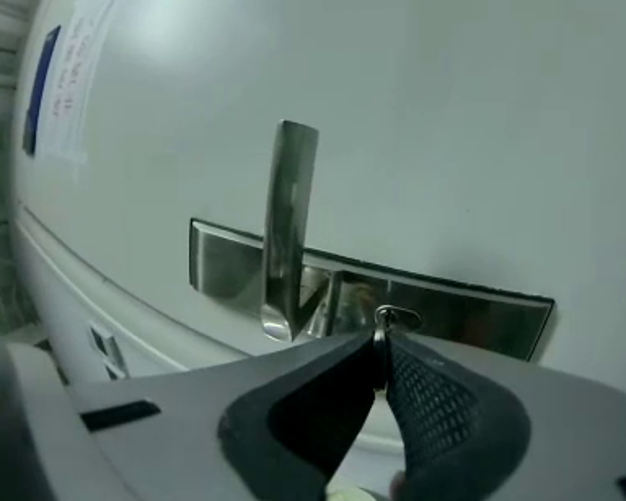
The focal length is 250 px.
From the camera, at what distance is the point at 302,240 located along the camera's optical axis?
0.145 meters

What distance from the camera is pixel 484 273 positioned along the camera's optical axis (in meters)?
0.153

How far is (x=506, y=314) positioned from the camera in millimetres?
150

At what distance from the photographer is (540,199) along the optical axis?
123mm

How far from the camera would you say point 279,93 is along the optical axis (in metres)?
0.175

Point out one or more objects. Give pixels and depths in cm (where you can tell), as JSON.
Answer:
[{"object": "lock plate", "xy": [372, 299], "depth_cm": 18.1}, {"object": "key", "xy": [382, 332]}]

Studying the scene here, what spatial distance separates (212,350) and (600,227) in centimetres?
40.2

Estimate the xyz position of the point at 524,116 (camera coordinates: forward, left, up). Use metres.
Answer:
(0.112, -0.142, 0.091)

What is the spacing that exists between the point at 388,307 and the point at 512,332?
0.340ft

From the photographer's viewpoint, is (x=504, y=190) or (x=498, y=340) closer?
(x=504, y=190)

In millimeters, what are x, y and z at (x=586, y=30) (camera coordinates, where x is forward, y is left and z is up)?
(66, -201, 170)

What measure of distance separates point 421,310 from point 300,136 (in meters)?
0.145

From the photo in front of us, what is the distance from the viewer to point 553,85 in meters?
0.096

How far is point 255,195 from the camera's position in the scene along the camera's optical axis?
20.4 cm

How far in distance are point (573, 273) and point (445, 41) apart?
208 millimetres

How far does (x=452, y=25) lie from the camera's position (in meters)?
0.113

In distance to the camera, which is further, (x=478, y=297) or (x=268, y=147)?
(x=268, y=147)
